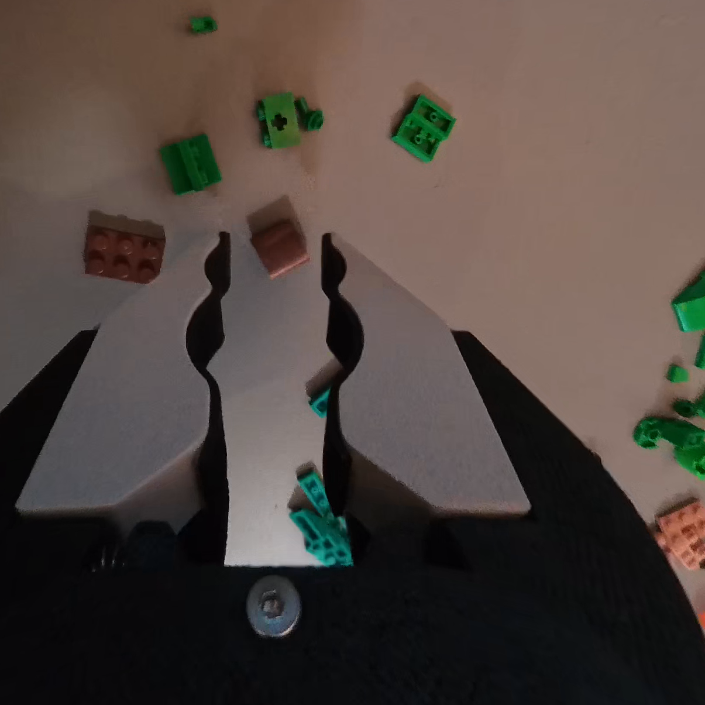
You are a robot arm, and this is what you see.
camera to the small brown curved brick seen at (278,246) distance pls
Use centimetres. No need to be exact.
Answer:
16 cm from the camera.
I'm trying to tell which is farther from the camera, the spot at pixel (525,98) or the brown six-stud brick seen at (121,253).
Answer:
The spot at pixel (525,98) is the more distant one.
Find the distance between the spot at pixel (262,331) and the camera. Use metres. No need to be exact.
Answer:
Maybe 0.17 m.
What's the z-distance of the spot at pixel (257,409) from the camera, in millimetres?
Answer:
Around 188 mm.
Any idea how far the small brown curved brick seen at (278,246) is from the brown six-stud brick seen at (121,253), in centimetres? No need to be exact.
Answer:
About 5 cm, straight-line.
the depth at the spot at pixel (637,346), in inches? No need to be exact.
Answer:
It's 9 in away.
